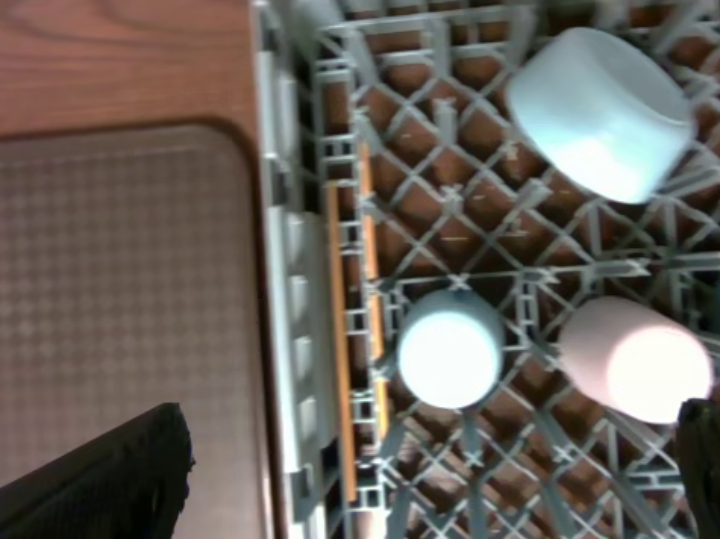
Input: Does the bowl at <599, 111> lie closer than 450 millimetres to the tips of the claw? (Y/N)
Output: Y
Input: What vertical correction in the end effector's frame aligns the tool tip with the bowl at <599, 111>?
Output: up 37 millimetres
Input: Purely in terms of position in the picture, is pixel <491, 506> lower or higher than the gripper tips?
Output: lower
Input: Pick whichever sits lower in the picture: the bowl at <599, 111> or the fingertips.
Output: the fingertips
